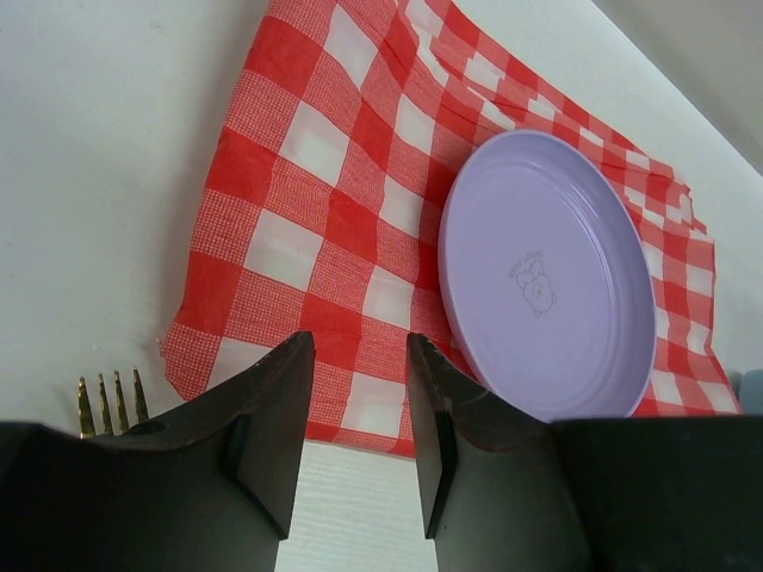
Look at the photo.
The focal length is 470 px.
1. How deep is the cloth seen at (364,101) relative to the fingertips, in the gripper's pointing direction?
Around 14 cm
2. How deep is the lilac plate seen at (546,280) relative to the fingertips, in the gripper's pointing direction?
Around 12 cm
3. Euclidean distance, fingertips → the fork?
Around 10 cm
4. What's the left-right separation from the fingertips to the lilac plate?
Right: 12 cm
